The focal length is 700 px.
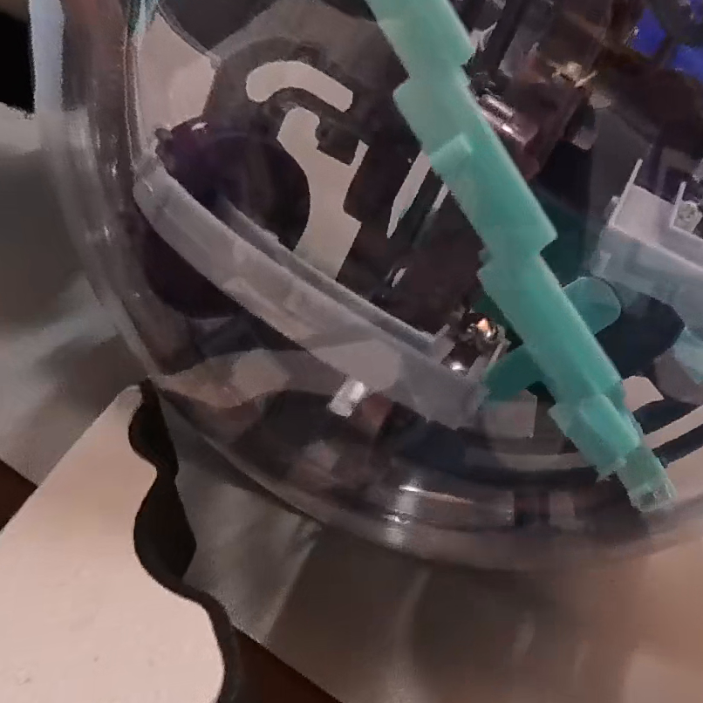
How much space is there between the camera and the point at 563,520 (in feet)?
0.33

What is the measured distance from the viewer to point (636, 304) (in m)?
0.08

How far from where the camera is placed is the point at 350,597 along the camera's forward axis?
0.485 feet

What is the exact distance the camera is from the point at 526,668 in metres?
0.14

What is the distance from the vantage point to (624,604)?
0.15m

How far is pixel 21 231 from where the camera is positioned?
0.704ft

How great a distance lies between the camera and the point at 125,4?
98 millimetres

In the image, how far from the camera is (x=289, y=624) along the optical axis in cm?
14.2
